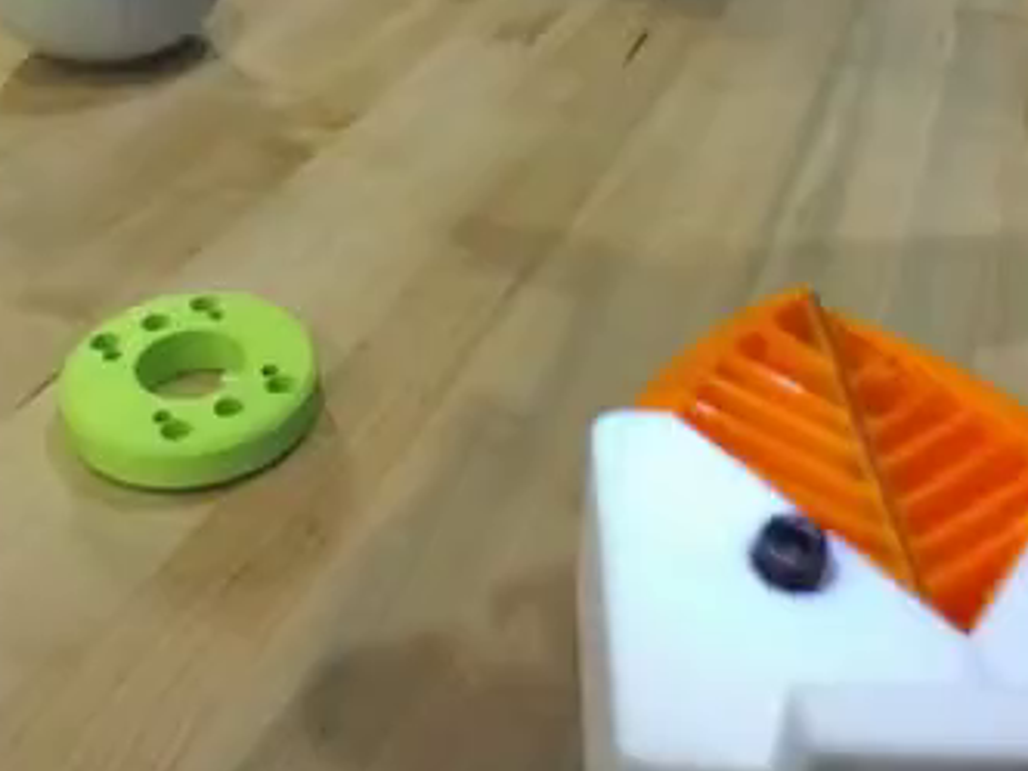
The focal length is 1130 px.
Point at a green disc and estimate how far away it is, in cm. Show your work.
Position in the image: (165, 438)
Opposite edges: (60, 400), (316, 382)
Apparent span = √((316 − 60)² + (400 − 382)²) = 257 px
Actual span ≈ 8.5 cm
Depth = focal length × actual span / apparent span = 1130 × 8.5 / 257 = 37.4 cm
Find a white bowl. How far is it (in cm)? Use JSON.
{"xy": [97, 10], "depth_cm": 57.7}
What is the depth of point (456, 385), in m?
0.428
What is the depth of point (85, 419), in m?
0.376
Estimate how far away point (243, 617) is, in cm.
33.8
